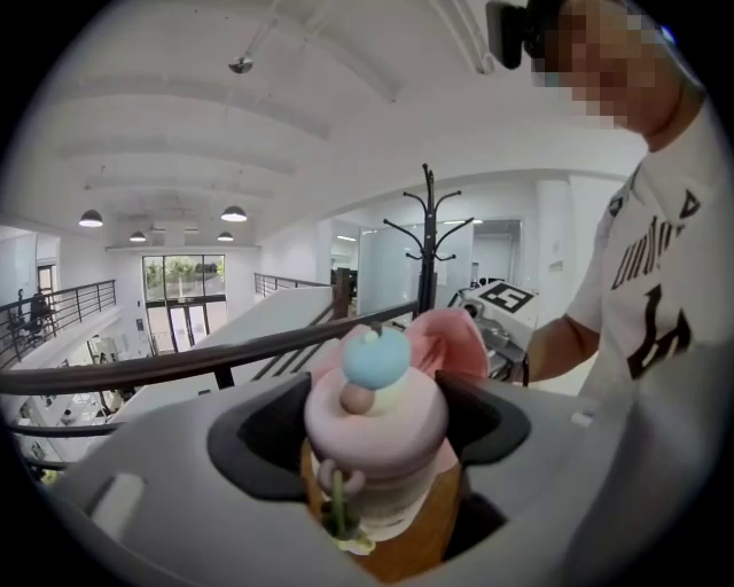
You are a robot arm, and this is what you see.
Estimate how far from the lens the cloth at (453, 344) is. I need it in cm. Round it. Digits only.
10
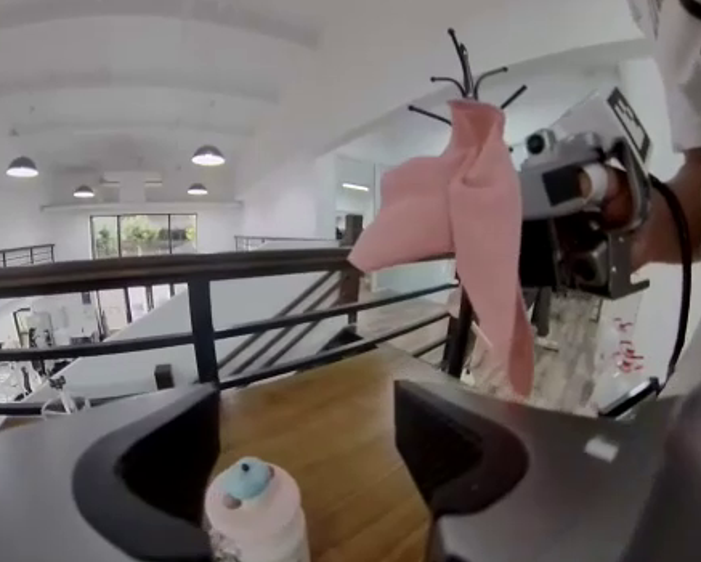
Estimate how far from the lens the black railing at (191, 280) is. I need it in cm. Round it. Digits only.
54
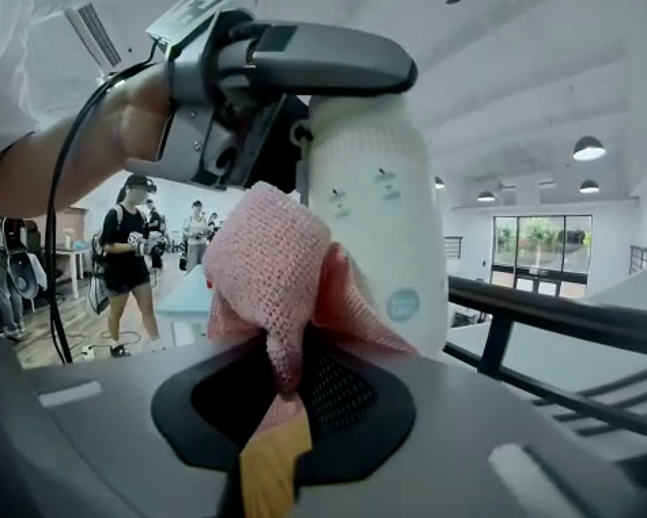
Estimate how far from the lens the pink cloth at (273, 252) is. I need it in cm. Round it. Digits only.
9
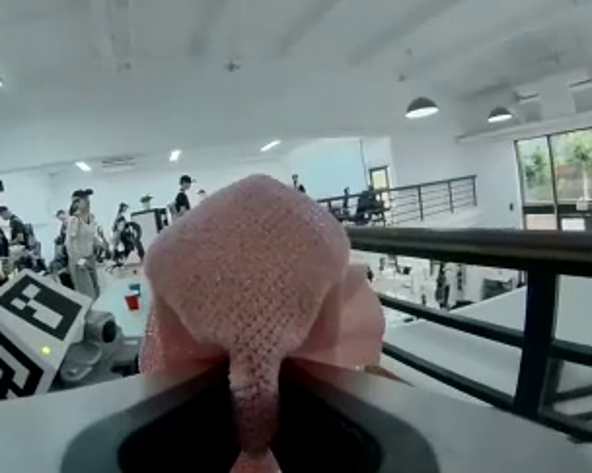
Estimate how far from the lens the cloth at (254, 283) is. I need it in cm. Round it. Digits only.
10
